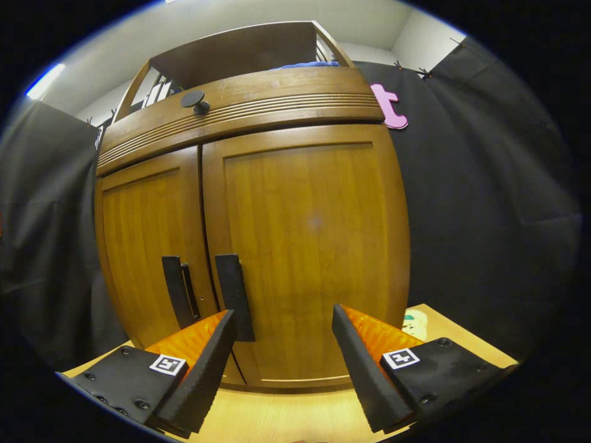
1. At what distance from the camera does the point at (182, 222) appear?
around 26.3cm
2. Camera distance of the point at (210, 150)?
around 25.5cm
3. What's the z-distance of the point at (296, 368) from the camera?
around 27.0cm
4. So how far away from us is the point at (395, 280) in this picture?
around 25.0cm
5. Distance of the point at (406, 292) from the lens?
around 24.8cm
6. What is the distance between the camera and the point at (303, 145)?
around 25.1cm
